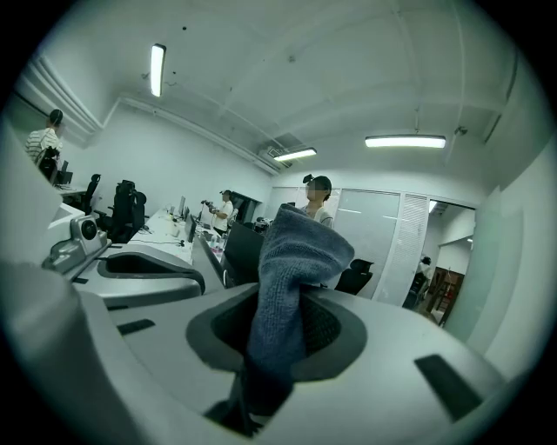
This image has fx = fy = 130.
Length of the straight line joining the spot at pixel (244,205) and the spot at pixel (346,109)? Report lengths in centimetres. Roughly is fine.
I'd say 380 centimetres.
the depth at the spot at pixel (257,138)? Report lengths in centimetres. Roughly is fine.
Maybe 363 centimetres.
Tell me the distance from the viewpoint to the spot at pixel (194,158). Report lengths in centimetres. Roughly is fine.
It's about 287 centimetres away.
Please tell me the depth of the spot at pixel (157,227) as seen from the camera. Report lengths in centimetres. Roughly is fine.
It's about 137 centimetres away.
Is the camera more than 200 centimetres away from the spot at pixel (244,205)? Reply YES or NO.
YES.
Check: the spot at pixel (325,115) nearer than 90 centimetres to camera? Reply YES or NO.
NO.
